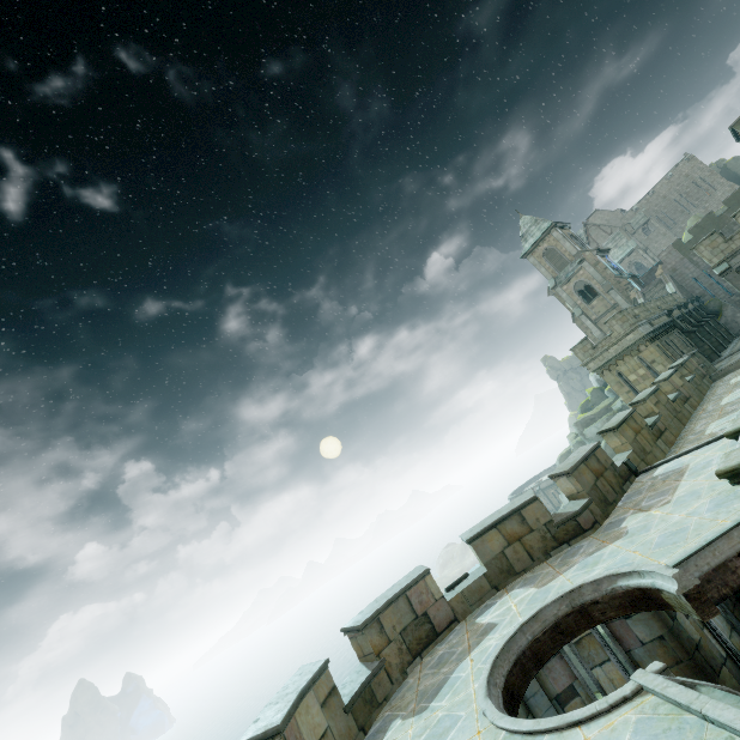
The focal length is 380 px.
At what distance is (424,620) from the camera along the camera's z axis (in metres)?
9.21

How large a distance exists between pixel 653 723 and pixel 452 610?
6491 mm

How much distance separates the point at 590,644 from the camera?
29.9 ft

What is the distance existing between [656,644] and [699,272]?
4214cm

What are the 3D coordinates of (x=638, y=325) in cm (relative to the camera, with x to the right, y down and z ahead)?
(1663, -276, 2353)

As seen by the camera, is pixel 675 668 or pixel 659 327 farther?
pixel 659 327

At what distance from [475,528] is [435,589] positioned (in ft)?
6.38

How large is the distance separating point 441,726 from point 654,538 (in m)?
5.05

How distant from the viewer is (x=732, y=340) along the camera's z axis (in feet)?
105

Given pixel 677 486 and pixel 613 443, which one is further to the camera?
pixel 613 443

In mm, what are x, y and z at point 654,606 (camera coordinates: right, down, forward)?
(4731, 3927, 6295)

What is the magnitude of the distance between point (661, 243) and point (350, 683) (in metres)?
81.4

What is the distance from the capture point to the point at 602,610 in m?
6.91

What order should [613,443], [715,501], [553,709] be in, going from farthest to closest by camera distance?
[613,443] → [553,709] → [715,501]

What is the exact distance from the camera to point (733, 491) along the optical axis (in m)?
6.97

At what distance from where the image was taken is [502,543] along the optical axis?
33.2ft

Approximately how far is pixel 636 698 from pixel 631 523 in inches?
213

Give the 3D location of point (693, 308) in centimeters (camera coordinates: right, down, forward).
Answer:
(2920, -553, 3427)

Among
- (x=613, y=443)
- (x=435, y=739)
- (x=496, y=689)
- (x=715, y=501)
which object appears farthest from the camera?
(x=613, y=443)

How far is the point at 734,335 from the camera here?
109ft

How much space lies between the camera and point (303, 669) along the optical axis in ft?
24.0

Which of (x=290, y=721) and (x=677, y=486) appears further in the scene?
(x=677, y=486)

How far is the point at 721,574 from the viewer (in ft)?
18.3
